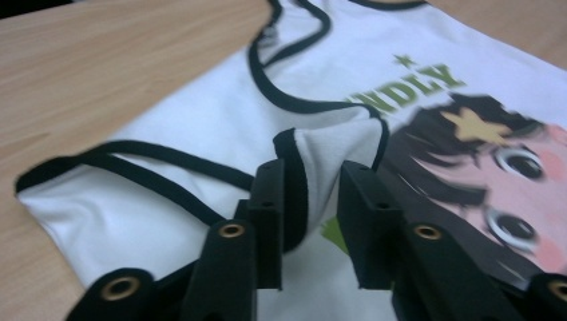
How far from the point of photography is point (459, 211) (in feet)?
0.458

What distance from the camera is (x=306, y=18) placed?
280 mm

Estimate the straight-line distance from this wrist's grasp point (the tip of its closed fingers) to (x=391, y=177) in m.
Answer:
0.063

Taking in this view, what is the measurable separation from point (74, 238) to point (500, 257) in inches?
7.33

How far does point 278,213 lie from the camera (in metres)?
0.072

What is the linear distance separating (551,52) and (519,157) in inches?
6.40

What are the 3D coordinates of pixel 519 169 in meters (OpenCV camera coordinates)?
(0.129, 0.004, 0.157)

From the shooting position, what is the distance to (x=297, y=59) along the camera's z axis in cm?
22.6

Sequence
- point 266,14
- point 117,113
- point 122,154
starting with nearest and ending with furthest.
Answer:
point 122,154, point 117,113, point 266,14

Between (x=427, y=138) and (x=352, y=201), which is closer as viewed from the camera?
(x=352, y=201)

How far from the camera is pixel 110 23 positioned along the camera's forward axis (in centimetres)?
27.3

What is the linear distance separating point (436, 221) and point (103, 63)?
0.840 ft

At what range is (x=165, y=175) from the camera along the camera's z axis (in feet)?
0.462

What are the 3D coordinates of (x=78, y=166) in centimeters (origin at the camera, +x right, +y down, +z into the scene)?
(-9.7, 0.3, 13.6)

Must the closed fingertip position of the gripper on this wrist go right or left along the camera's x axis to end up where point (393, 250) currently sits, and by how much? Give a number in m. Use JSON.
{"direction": "right", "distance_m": 0.018}

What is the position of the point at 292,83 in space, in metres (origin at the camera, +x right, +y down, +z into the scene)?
(0.006, -0.055, 0.205)

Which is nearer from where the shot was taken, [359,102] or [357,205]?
[357,205]

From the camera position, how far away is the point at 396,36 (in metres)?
0.258

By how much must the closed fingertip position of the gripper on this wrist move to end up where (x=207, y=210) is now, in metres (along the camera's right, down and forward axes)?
(-0.044, 0.015, 0.019)

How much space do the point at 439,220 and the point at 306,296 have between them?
0.239 ft

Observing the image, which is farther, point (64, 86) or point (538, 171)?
point (64, 86)

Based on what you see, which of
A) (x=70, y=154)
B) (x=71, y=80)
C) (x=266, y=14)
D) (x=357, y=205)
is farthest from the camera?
(x=266, y=14)

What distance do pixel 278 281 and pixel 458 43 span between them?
0.268 meters

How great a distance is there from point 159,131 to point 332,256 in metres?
0.111

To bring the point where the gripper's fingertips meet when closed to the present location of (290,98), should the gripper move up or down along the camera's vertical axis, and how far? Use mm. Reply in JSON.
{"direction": "up", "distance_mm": 48}

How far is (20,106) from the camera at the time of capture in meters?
0.193

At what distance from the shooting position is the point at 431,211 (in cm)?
14.0
